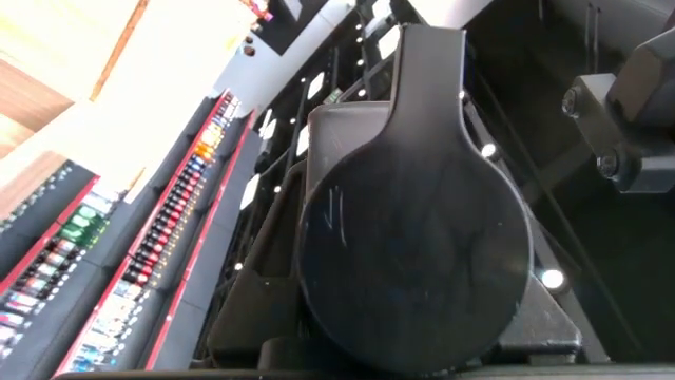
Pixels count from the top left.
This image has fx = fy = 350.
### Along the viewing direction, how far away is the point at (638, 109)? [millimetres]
Depth: 206mm.

